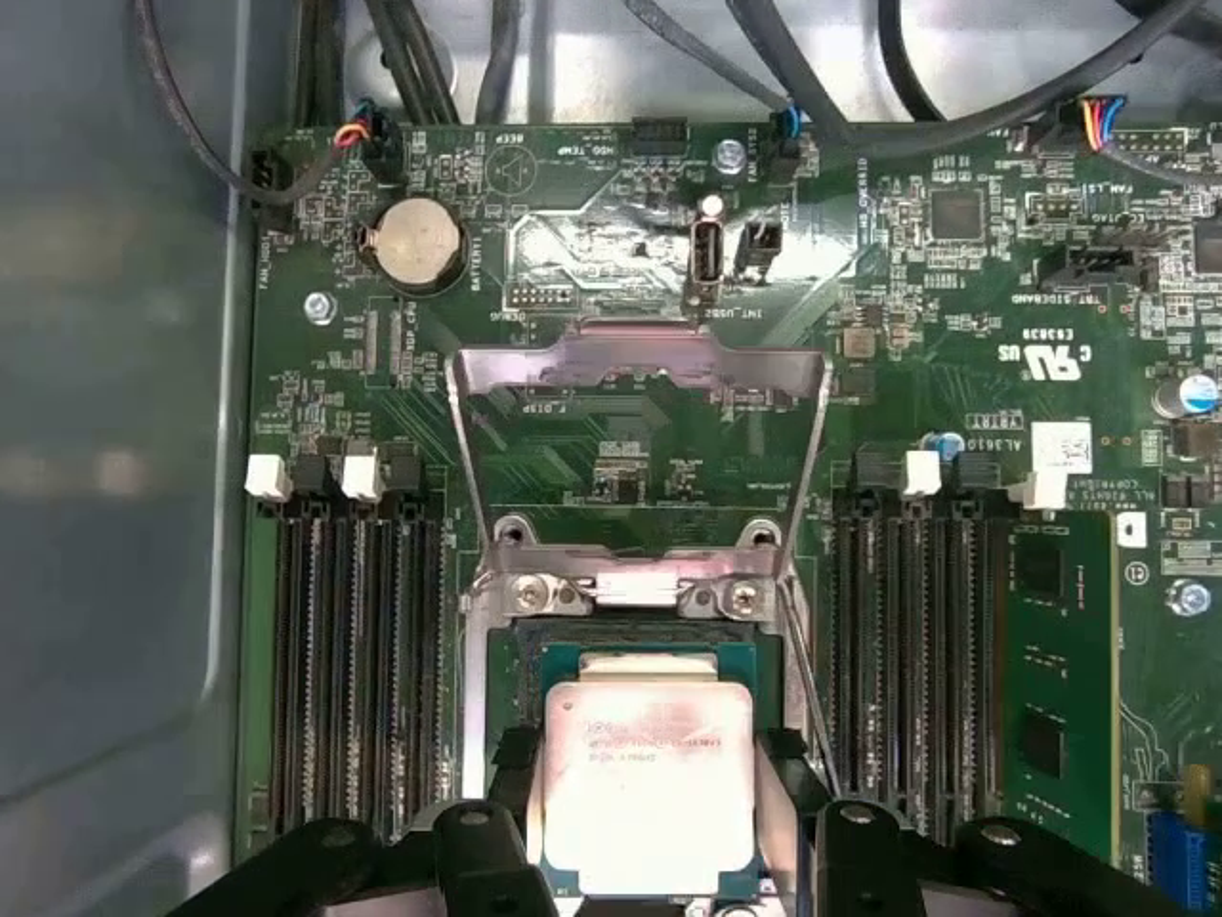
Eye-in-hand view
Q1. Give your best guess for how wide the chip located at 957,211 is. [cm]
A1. 1.2 cm.

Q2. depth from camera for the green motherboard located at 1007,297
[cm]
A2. 16.9 cm.

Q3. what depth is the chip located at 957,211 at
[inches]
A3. 6.7 in.

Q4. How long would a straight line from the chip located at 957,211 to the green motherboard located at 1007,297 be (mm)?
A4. 23 mm.

